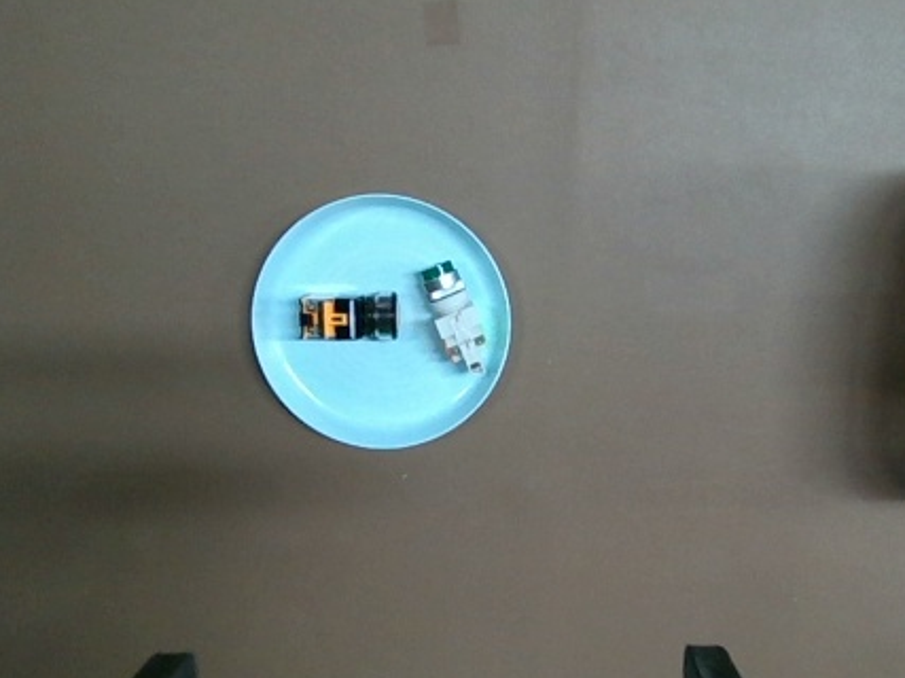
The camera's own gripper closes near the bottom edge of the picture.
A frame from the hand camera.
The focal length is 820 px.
> what correction lines the end effector up with the orange switch at (348,320)? horizontal and vertical
Answer in inches.
Left: 3.8 in, up: 2.0 in.
> In this picture, how far from the camera is the orange switch at (348,320)? Answer in inches.
23.1 in.
> tcp to the tiny white-and-green component at (452,325) along the approach axis, how far
Answer in inches.
16.4 in.
> To point my fingers straight at the tiny white-and-green component at (452,325), up or down in my image?
Up.
